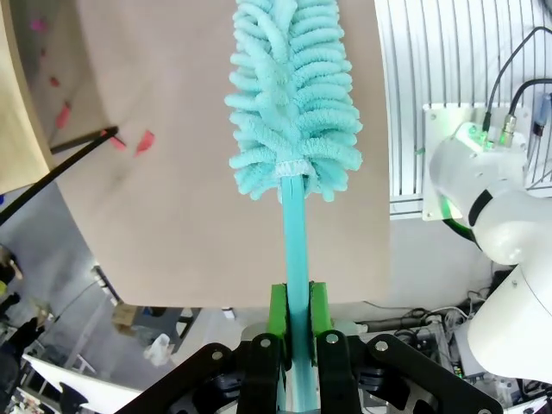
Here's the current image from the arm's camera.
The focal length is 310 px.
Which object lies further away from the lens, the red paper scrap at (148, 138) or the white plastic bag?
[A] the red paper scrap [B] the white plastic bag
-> B
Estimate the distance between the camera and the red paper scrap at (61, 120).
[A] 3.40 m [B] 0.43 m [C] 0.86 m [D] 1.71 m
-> B
